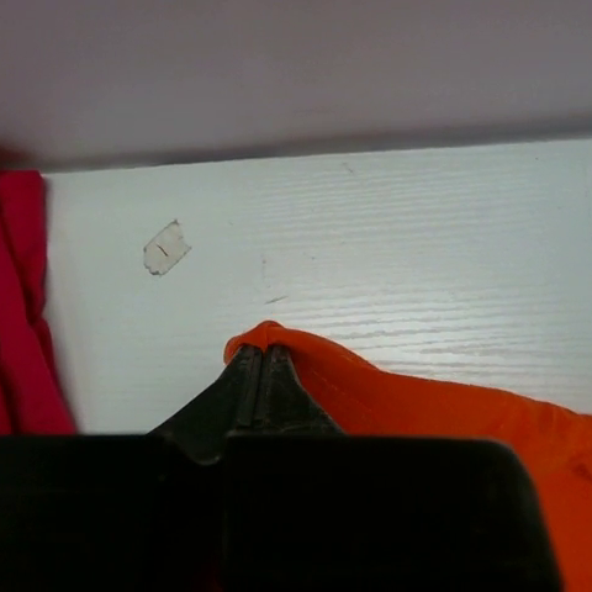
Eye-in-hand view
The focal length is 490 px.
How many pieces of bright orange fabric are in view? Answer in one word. One
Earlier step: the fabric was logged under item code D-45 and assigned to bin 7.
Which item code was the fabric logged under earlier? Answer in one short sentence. The fabric was logged under item code D-45.
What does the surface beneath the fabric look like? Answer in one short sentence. It is a white surface with a faint wood-grain texture.
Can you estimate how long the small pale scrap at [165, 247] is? approximately 2.8 centimeters
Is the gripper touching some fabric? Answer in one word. Yes
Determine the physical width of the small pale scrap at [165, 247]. approximately 2.0 centimeters
